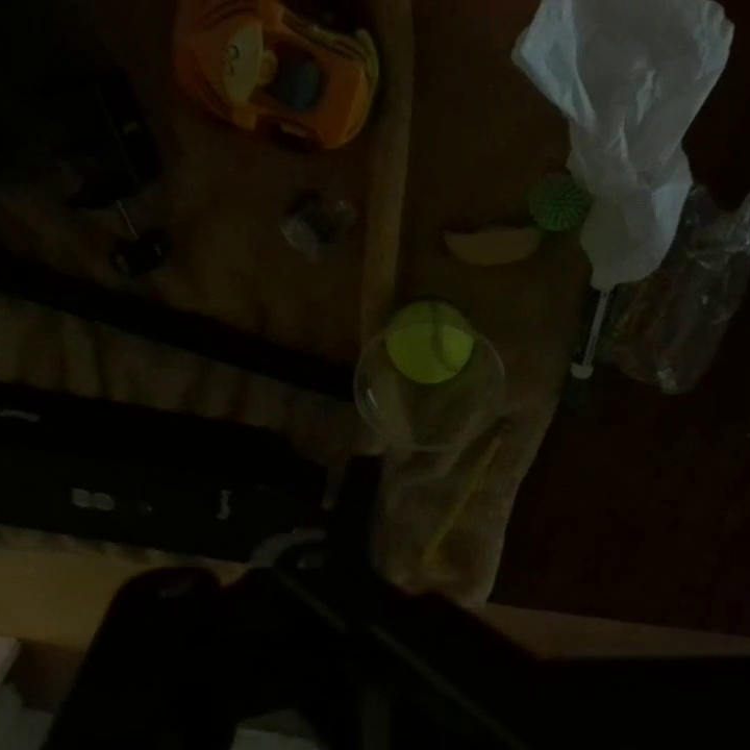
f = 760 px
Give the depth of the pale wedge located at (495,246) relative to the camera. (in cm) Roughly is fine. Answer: approx. 53 centimetres
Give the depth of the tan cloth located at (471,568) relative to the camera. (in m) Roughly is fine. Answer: approx. 0.69 metres
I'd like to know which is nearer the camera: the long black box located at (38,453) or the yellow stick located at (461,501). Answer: the long black box
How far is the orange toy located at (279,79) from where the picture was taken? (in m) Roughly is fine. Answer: approx. 0.44 metres
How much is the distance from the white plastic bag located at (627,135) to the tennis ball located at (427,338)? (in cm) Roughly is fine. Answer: approx. 18 centimetres
